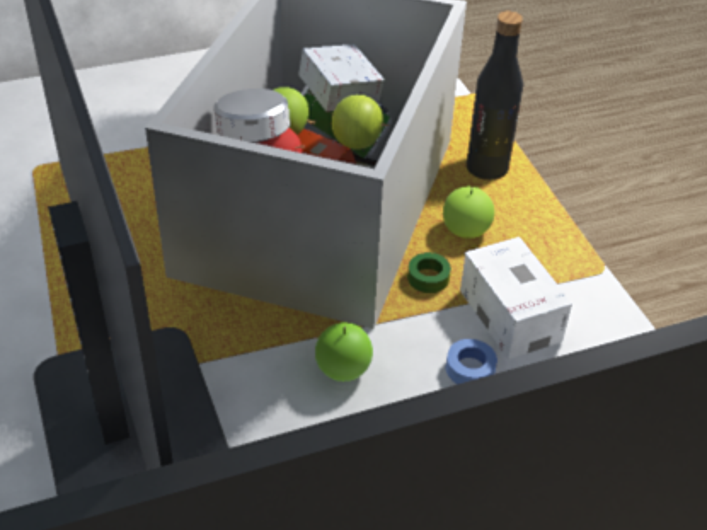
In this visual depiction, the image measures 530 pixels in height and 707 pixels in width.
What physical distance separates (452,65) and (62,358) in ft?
1.949

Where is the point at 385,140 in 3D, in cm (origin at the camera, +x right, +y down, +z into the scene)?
(4.6, -17.6, 138.7)

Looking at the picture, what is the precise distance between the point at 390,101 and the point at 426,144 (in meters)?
0.191

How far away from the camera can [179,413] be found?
1.027 metres

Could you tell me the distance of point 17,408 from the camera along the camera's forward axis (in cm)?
104.0

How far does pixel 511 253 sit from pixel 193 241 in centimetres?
36.6

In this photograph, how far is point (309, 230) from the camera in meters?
1.059

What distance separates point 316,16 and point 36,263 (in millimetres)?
483

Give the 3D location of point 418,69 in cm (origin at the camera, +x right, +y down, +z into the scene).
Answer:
(8.7, -26.3, 131.7)

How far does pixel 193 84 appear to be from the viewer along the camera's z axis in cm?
109.4

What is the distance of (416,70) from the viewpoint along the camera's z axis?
1319 millimetres

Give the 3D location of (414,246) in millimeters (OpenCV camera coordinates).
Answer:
(77, -24, 1235)

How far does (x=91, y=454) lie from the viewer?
98.8 centimetres

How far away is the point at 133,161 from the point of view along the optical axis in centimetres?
134.3

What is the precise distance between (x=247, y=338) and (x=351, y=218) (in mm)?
197

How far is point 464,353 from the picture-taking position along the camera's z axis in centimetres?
110.0

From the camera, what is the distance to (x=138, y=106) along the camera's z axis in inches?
56.61
